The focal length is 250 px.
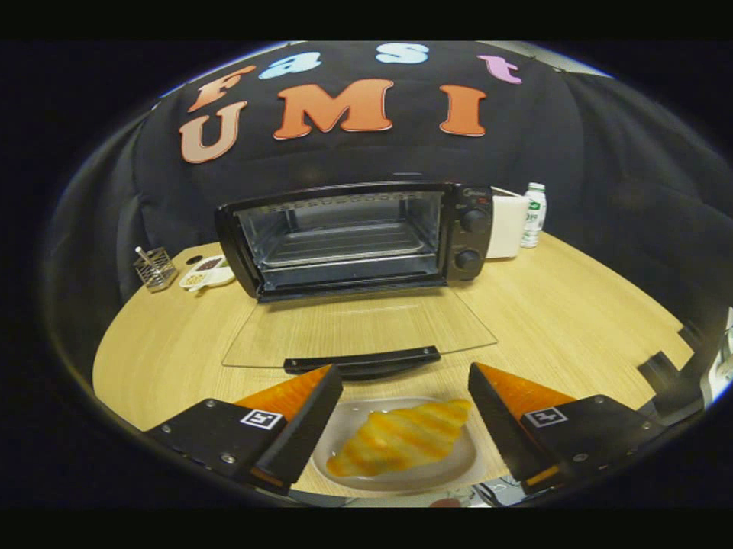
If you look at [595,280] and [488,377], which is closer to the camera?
[488,377]

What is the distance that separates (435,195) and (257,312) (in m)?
0.303

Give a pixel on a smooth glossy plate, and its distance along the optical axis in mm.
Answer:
(463, 463), 123 mm

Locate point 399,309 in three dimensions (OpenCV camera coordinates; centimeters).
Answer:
(4.3, 5.2, 32.2)

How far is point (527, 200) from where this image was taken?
360 millimetres

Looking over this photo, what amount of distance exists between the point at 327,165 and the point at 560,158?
36.02 inches

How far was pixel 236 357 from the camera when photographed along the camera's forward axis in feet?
0.837

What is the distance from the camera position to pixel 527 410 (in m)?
0.073

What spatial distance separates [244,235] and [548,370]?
0.407 metres

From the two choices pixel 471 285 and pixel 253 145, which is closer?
pixel 471 285

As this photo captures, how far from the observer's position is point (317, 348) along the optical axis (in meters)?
0.268

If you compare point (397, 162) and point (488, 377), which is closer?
point (488, 377)

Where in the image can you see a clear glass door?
[360, 328]

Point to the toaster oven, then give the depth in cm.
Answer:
(357, 237), 41.2 cm

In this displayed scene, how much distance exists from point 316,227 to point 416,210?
8.10 inches

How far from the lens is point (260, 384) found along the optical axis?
0.223m

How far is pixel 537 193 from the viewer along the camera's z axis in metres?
0.415

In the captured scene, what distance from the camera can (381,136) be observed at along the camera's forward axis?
701 millimetres

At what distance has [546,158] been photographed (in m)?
0.693

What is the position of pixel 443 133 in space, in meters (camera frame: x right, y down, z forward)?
(0.233, -0.550, 0.686)

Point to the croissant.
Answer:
[400,438]
